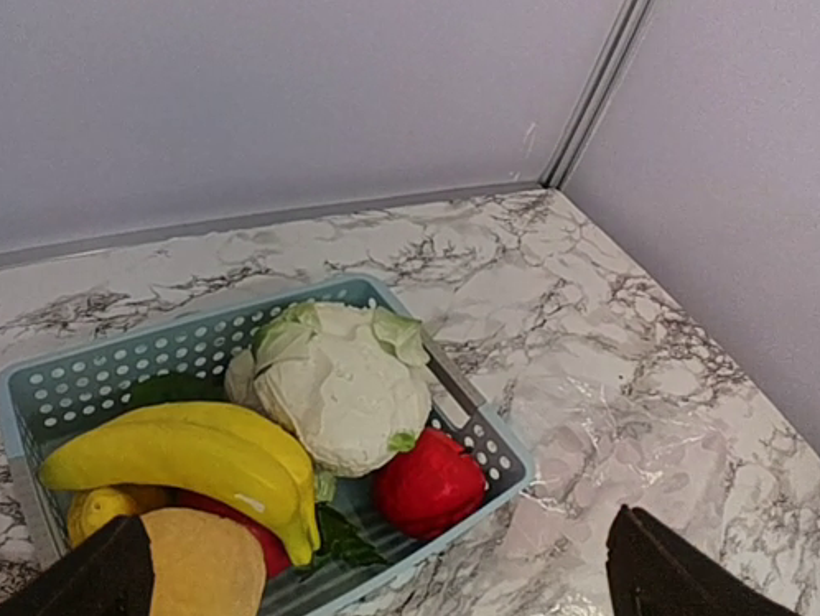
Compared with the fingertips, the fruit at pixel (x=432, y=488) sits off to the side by 3.5 centimeters right.
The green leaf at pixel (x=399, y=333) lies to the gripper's right.
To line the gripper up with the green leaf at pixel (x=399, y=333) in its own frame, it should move 1.4 centimeters right and 9.9 centimeters down.
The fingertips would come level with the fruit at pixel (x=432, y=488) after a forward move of 17.8 centimeters.
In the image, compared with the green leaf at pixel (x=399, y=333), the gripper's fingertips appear lower.
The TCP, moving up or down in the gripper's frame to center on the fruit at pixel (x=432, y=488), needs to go 17.5 centimeters down.
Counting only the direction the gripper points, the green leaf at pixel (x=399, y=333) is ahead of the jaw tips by 24.1 centimeters.
